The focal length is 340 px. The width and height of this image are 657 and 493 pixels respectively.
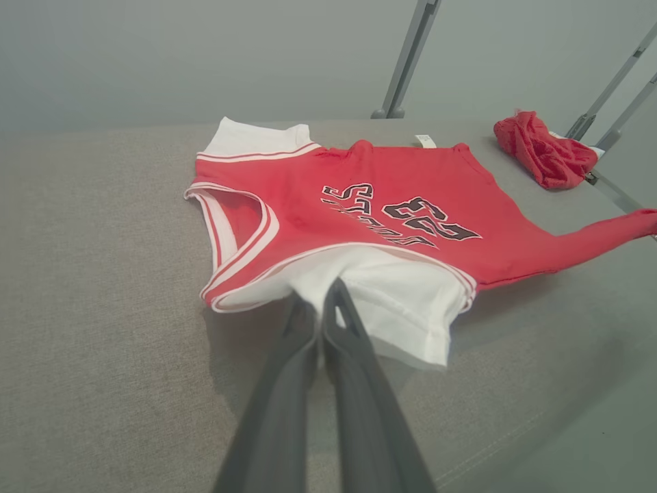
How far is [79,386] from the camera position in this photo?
8.40 inches

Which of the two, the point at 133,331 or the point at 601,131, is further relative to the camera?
the point at 601,131

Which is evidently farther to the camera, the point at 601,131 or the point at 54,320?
the point at 601,131

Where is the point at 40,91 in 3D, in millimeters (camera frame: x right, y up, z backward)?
(-514, 277, -583)

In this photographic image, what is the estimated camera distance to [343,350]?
0.076m

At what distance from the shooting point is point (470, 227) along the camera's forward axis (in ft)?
1.298

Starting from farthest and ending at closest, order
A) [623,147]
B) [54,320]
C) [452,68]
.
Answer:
[623,147]
[452,68]
[54,320]

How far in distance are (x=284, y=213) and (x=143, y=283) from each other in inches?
5.54

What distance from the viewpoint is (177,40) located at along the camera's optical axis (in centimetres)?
61.9

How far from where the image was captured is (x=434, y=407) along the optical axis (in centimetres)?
26.8

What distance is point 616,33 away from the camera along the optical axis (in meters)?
1.043

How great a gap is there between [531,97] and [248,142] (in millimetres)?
1090

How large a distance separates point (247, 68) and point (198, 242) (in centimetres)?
54.5

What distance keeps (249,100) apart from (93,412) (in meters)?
0.701

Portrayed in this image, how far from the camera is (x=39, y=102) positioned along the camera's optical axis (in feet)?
1.948

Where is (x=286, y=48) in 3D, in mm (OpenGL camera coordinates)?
(-88, 412, -708)

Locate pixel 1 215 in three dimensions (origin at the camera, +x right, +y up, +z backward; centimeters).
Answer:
(-29.2, 2.8, -28.8)

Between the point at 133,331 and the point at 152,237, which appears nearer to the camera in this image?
the point at 133,331

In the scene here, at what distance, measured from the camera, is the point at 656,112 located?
1124 millimetres

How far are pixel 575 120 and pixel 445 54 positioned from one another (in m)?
0.803

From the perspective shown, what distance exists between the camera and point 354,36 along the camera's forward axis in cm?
74.9

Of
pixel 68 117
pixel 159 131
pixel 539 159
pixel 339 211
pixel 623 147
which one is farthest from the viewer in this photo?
pixel 623 147

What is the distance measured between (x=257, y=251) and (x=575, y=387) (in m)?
0.332
